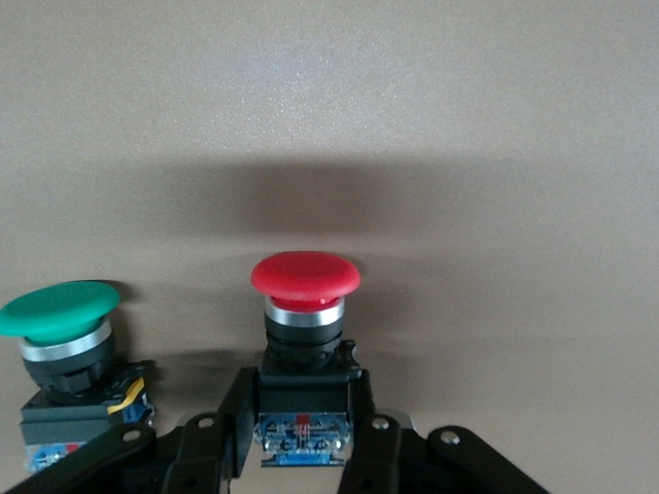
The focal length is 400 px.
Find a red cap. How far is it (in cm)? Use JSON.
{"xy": [305, 282], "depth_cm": 13.6}
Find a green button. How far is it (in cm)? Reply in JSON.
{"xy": [56, 314], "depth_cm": 13.8}
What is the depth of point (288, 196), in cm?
15.5
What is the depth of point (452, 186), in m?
0.155
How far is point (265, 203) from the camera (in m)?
0.155
